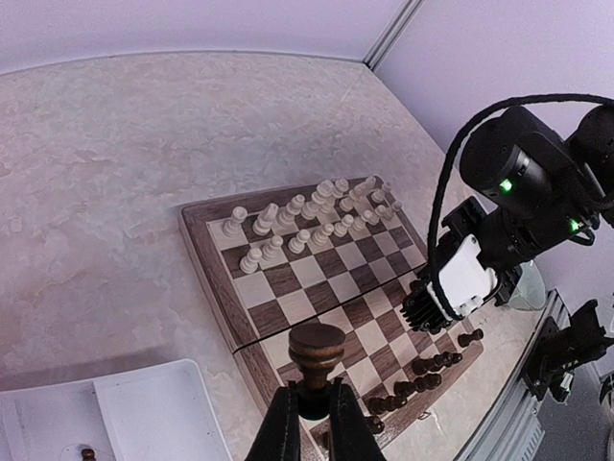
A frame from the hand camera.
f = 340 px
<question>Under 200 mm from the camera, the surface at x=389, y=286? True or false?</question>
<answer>false</answer>
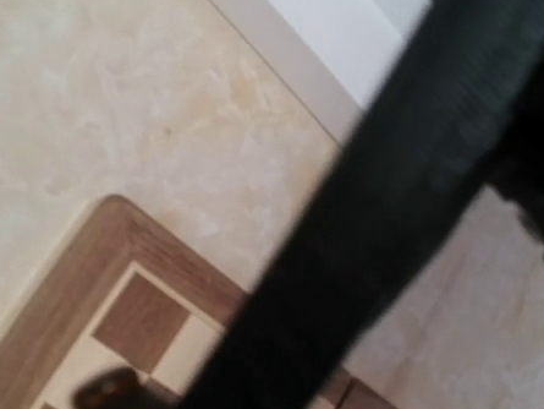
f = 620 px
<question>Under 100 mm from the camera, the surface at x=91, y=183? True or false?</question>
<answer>false</answer>
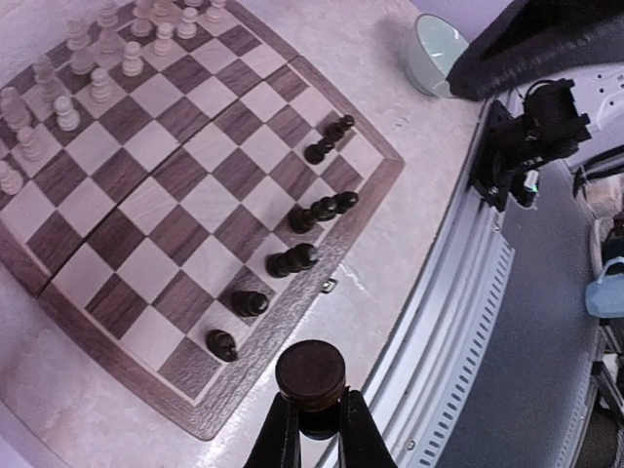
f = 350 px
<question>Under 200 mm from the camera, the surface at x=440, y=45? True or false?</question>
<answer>false</answer>
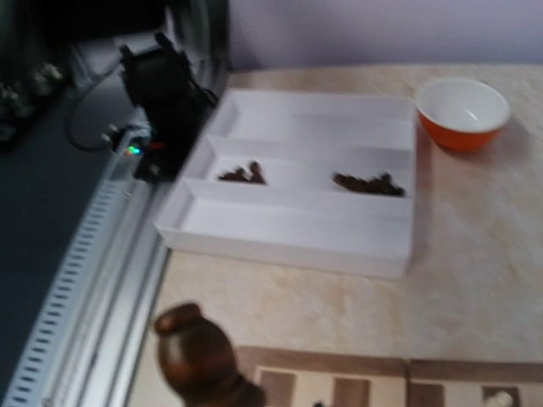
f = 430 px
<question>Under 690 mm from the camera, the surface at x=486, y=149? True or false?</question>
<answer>true</answer>
